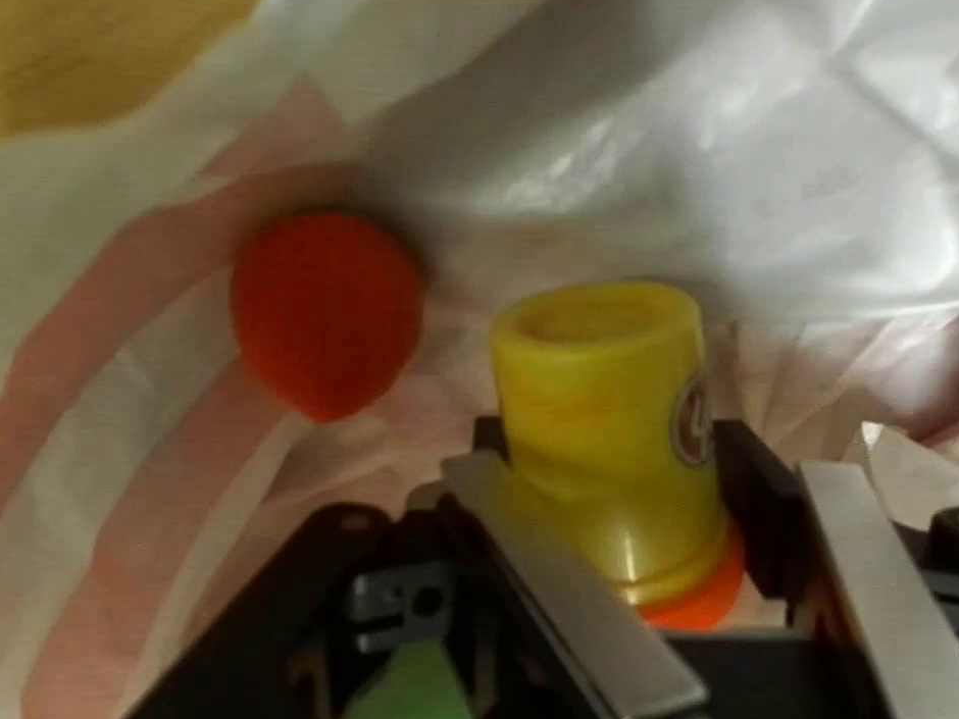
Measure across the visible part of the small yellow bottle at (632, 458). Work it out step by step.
True span ≈ 4.0 cm
Edges: (497, 482), (713, 444)
Span in pixels = sqrt((713 - 497)^2 + (482 - 444)^2) = 219 px
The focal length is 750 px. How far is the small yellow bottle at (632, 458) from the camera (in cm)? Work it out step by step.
Distance from the camera = focal length * true span / span in pixels = 750 * 4.0 / 219 = 13.7 cm
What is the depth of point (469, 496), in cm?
12.3
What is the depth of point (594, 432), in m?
0.13
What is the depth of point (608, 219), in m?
0.18
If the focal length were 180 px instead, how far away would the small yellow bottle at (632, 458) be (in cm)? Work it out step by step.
Distance from the camera = focal length * true span / span in pixels = 180 * 4.0 / 219 = 3.3 cm
